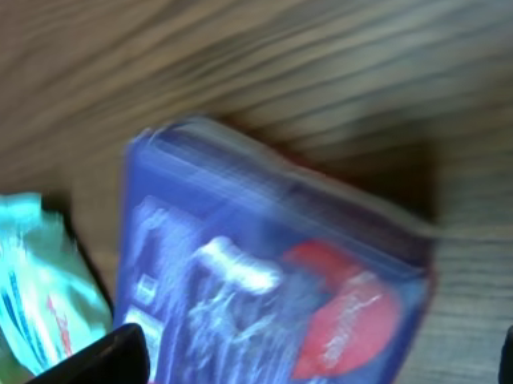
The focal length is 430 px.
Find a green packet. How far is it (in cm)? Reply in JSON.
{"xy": [49, 304], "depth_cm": 24.5}
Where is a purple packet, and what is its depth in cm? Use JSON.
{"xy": [274, 290], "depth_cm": 15.0}
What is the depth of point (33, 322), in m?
0.250
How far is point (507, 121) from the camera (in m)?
0.162
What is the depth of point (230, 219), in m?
0.151
